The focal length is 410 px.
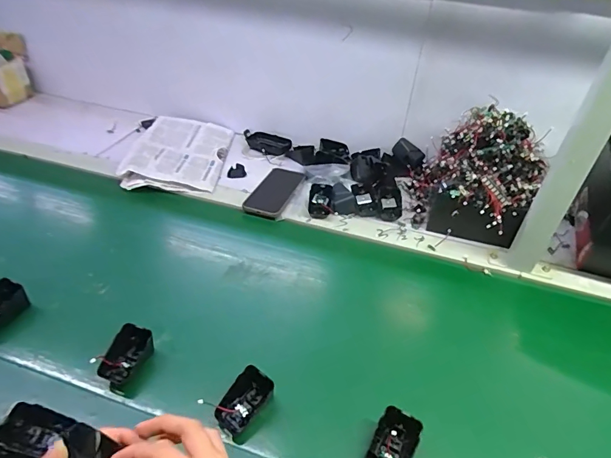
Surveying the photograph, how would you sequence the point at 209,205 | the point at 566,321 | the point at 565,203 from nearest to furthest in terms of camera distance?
the point at 565,203 < the point at 566,321 < the point at 209,205

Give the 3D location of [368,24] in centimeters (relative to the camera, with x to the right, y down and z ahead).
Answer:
(12.5, -40.6, 81.0)

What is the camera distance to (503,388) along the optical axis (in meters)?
0.669

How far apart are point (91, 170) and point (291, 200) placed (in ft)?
1.461

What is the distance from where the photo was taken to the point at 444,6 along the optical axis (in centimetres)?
73.4

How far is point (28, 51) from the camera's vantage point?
113.6 cm

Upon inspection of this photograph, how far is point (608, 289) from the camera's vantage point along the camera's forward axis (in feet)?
2.195

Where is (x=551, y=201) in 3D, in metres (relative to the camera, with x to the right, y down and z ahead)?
(0.371, -0.042, 0.616)

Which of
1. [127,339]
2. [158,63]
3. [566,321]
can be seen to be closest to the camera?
[127,339]

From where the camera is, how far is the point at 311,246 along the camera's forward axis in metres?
0.715

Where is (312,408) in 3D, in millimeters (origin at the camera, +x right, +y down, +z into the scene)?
(12, 307, 698)

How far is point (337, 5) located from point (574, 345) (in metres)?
0.735

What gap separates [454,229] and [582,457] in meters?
0.391

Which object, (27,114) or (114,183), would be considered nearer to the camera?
(114,183)

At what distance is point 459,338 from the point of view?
0.697 metres

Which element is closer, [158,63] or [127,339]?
[127,339]

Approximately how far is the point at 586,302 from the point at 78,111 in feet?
4.074

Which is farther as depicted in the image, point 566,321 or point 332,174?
point 332,174

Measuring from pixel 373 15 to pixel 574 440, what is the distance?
31.65 inches

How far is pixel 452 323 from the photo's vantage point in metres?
0.699

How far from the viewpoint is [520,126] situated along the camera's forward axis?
2.289ft

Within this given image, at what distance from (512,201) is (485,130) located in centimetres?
13.4

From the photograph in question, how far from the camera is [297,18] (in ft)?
2.757
